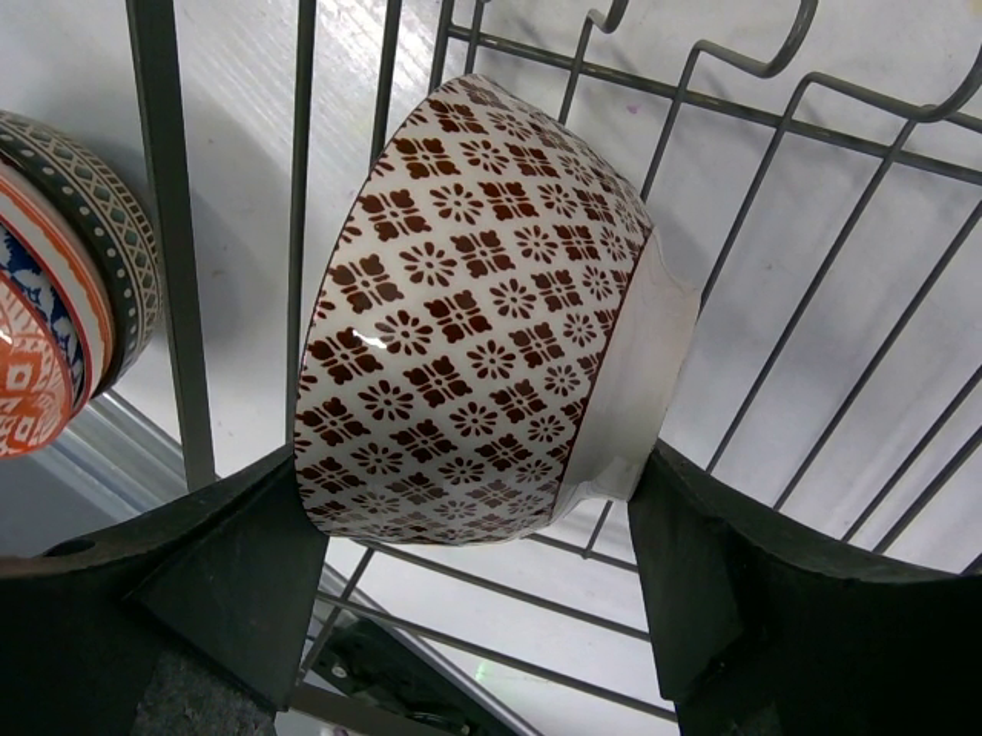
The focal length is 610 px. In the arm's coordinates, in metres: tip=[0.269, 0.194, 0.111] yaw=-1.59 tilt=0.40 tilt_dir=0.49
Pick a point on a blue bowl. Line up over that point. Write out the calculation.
Blue bowl: at (19, 264)
Spot straight below the gripper: (481, 439)
Offset right in the picture ≈ -0.140 m
Offset up in the picture ≈ 0.030 m
Picture right, in the arm's axes = (cos(yaw), sin(yaw)) = (cos(-1.59), sin(-1.59)) = (-0.019, -1.000)
Picture up, in the arm's axes = (-sin(yaw), cos(yaw)) = (1.000, -0.019)
Move = offset right × picture right + offset up × picture up = -0.140 × (-0.019, -1.000) + 0.030 × (1.000, -0.019) = (0.033, 0.139) m
Goal = tip + move = (0.269, 0.194) + (0.033, 0.139) = (0.302, 0.333) m
Length of the move = √(0.033² + 0.139²) = 0.143 m
Lined up already (within 0.02 m)? 0.143 ≥ 0.02, so no
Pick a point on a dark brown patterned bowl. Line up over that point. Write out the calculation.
Dark brown patterned bowl: at (499, 333)
Spot straight below the gripper: (481, 439)
Offset right in the picture ≈ 0.010 m
Offset up in the picture ≈ 0.045 m
Picture right, in the arm's axes = (cos(yaw), sin(yaw)) = (cos(-1.59), sin(-1.59)) = (-0.019, -1.000)
Picture up, in the arm's axes = (-sin(yaw), cos(yaw)) = (1.000, -0.019)
Move = offset right × picture right + offset up × picture up = 0.010 × (-0.019, -1.000) + 0.045 × (1.000, -0.019) = (0.045, -0.011) m
Goal = tip + move = (0.269, 0.194) + (0.045, -0.011) = (0.314, 0.183) m
Length of the move = √(0.045² + (-0.011)²) = 0.046 m
Lined up already (within 0.02 m)? 0.046 ≥ 0.02, so no
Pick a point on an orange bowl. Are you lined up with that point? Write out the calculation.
Orange bowl: at (36, 382)
Spot straight below the gripper: (481, 439)
Offset right in the picture ≈ -0.143 m
Offset up in the picture ≈ -0.005 m, after correcting for the viewing angle (in raw pixels, the point is above the landing spot)
Picture right, in the arm's axes = (cos(yaw), sin(yaw)) = (cos(-1.59), sin(-1.59)) = (-0.019, -1.000)
Picture up, in the arm's axes = (-sin(yaw), cos(yaw)) = (1.000, -0.019)
Move = offset right × picture right + offset up × picture up = -0.143 × (-0.019, -1.000) + (-0.005) × (1.000, -0.019) = (-0.002, 0.143) m
Goal = tip + move = (0.269, 0.194) + (-0.002, 0.143) = (0.267, 0.337) m
Length of the move = √((-0.002)² + 0.143²) = 0.143 m
Lined up (within 0.02 m)? 0.143 ≥ 0.02, so no
